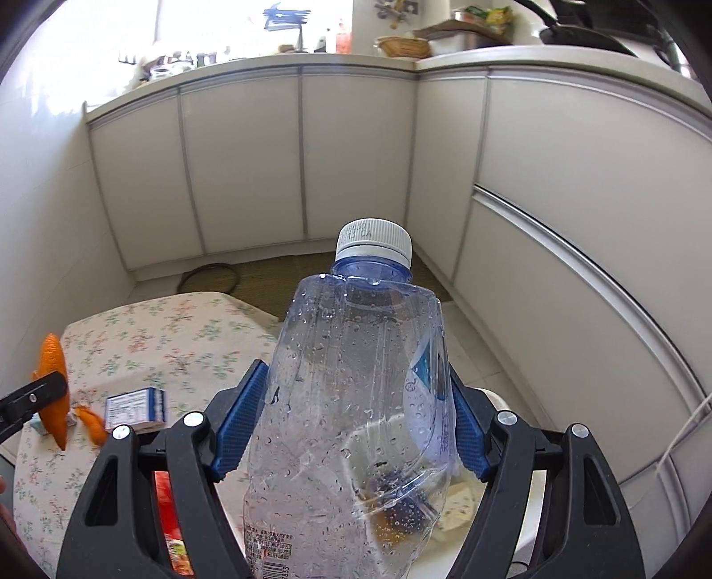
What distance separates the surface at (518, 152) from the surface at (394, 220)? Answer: About 65.0 cm
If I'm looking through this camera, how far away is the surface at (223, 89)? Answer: About 61.3 cm
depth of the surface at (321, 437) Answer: About 8.0 cm
